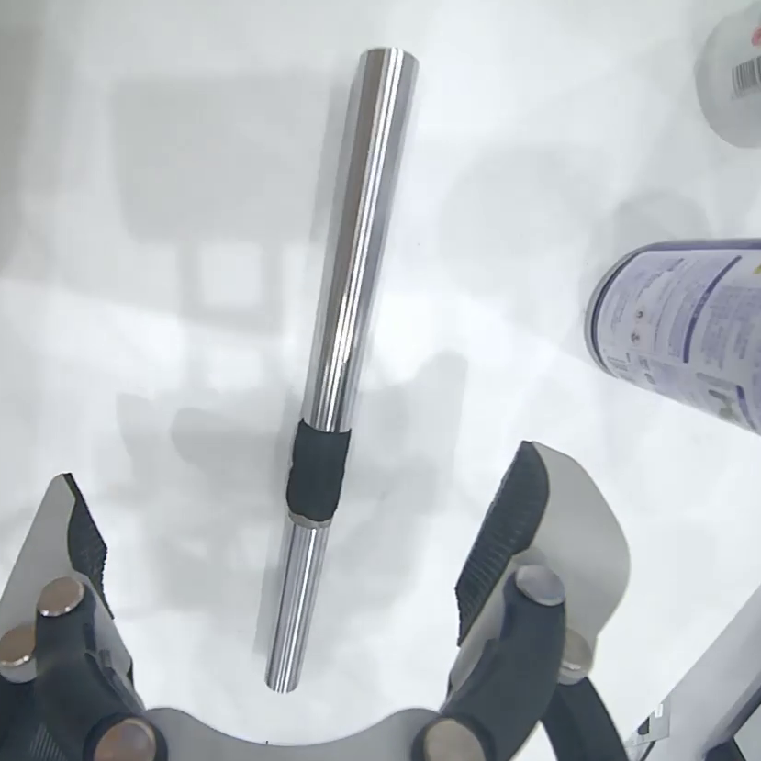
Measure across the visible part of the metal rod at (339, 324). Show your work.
True size ≈ 22.9 cm
Edge pixels: (272, 688), (390, 49)
Size in the image = √((390 - 272)² + (688 - 49)²) = 650 px
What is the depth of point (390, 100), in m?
0.116
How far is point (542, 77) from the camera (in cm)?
12.0
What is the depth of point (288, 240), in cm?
13.9
